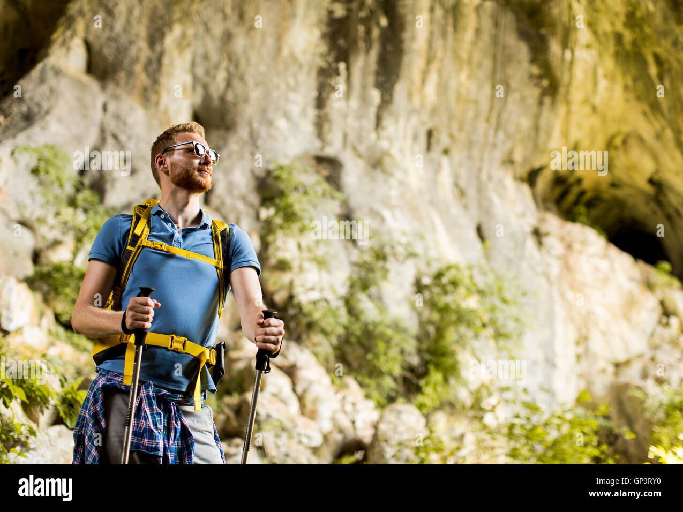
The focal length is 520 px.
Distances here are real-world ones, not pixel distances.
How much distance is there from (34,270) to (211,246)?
12.9 ft

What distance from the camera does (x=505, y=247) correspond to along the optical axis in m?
9.79

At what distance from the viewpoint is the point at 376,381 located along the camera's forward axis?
6.09 m

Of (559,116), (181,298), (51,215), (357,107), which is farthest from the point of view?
(559,116)

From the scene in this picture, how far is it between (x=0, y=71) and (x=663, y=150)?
35.2 feet

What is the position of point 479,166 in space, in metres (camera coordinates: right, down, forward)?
(2.63, -1.71, 9.99)

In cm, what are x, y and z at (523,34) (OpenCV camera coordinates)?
(336, -410, 970)

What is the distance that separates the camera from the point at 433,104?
9.02 m

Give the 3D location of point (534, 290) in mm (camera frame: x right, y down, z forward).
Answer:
(3362, 601, 9129)

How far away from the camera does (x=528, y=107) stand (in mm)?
10091

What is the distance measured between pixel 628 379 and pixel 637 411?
2.19 feet

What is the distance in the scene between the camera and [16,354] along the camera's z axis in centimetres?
380

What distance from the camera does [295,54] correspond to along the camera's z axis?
7.64m

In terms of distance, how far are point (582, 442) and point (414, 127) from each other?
5566 mm

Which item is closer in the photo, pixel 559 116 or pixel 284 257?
pixel 284 257

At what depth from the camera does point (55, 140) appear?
557 centimetres

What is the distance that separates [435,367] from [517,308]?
72.1 inches

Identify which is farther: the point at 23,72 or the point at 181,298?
the point at 23,72

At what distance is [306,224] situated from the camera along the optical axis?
6608 mm

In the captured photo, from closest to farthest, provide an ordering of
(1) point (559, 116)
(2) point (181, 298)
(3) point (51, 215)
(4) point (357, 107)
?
(2) point (181, 298), (3) point (51, 215), (4) point (357, 107), (1) point (559, 116)

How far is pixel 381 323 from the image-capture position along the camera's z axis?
6357mm

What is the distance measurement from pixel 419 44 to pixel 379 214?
3.04m

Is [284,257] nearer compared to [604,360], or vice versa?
[284,257]
